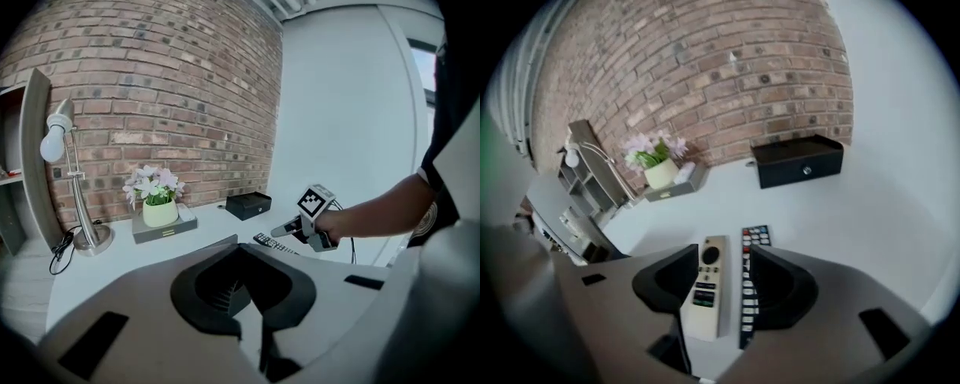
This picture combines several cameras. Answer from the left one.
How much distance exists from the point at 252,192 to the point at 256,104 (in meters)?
0.62

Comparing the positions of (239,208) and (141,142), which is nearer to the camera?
(141,142)

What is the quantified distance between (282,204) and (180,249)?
0.76m

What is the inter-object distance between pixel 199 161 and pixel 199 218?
0.924 feet

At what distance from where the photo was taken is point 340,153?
2.167 ft

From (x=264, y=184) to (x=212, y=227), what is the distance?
28.09 inches

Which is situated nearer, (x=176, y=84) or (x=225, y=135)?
(x=176, y=84)

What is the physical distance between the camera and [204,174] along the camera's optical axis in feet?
2.05

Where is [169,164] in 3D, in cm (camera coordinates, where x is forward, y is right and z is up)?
(47.9, -31.9, 12.3)

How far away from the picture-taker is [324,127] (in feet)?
2.29

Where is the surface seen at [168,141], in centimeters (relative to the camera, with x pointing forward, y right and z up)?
(44.4, -31.1, 21.8)

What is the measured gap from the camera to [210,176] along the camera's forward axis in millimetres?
658

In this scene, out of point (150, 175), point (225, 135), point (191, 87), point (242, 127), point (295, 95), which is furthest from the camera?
point (295, 95)

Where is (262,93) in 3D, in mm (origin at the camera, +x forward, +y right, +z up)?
(714, 172, 725)

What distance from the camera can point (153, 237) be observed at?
1.121 ft

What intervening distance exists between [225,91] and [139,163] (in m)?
0.56

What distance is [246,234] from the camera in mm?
485

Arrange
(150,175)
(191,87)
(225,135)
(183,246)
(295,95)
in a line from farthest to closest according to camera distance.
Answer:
1. (295,95)
2. (225,135)
3. (191,87)
4. (183,246)
5. (150,175)

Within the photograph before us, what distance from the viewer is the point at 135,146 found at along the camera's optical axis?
0.36 metres

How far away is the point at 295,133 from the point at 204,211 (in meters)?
0.90

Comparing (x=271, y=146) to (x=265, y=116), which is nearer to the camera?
(x=265, y=116)

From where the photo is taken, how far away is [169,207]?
1.238 ft

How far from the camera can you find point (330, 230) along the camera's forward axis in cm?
24.1
